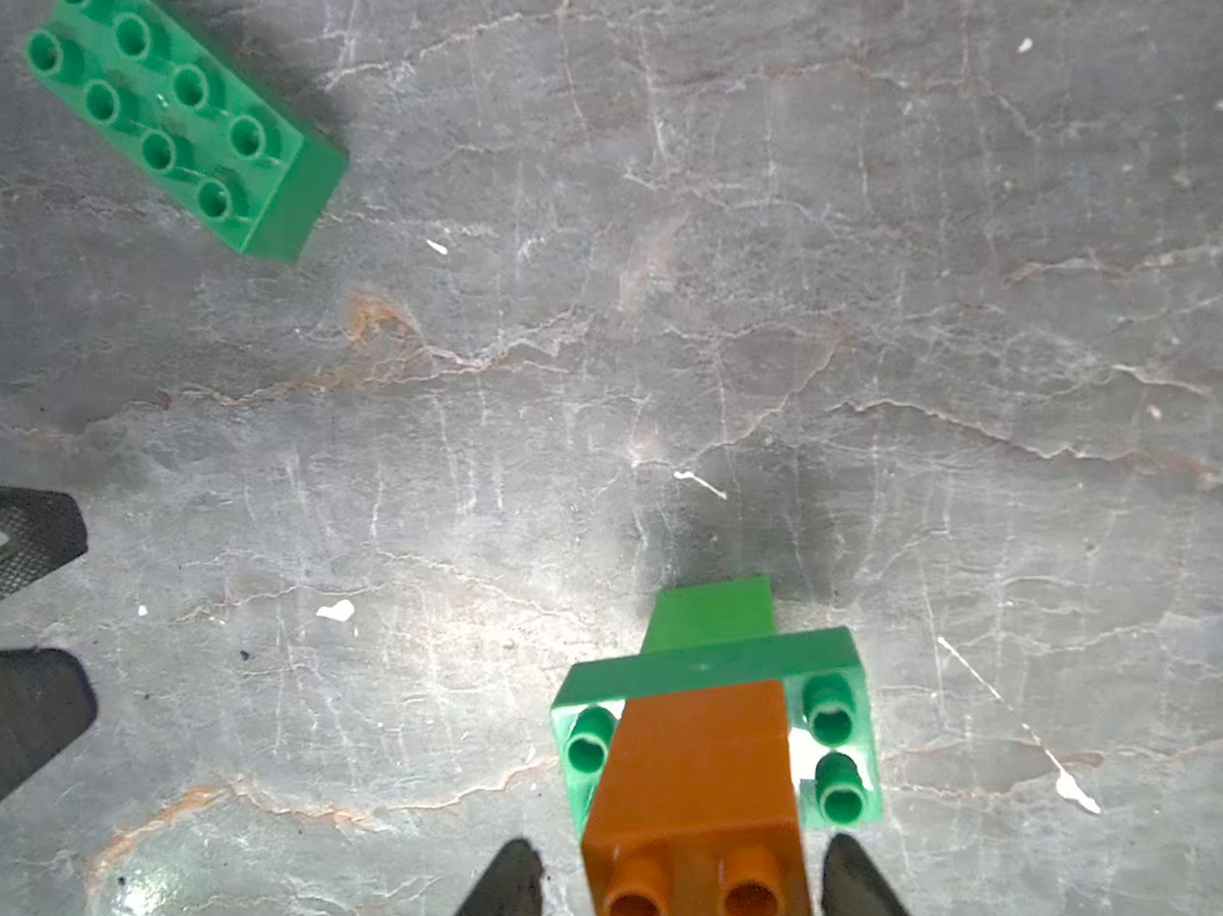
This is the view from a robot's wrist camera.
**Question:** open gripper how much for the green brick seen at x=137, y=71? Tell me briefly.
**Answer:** 0.032 meters wide.

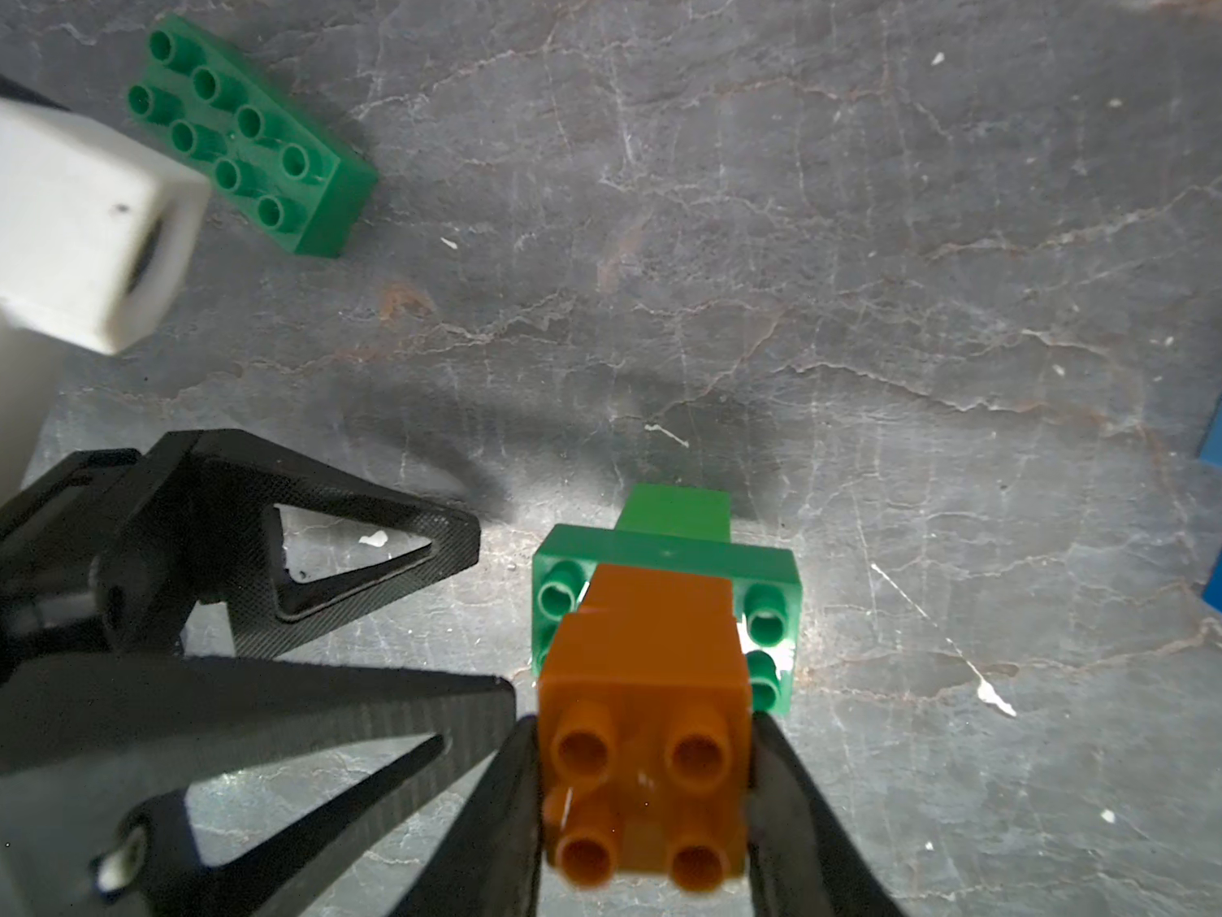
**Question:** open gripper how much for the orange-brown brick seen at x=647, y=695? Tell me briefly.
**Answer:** 0.032 meters wide.

